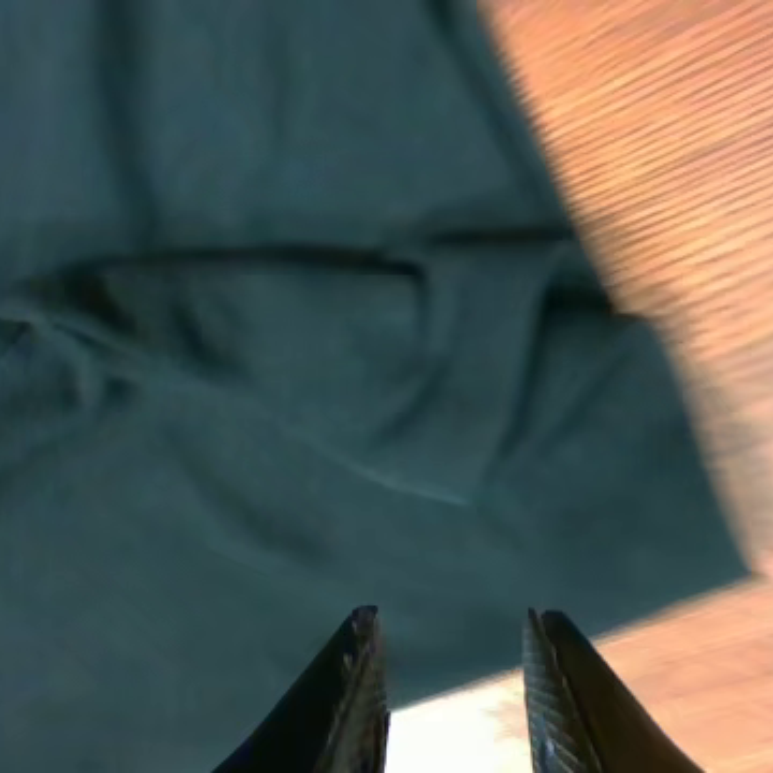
Input: With 9cm more along my pointing direction, would I still be short of the cloth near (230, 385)?
a: Yes b: No
Output: a: Yes
Input: How far across, left or right, is the cloth from the jaws?
a: 7.0cm right b: 7.0cm left
Output: b: 7.0cm left
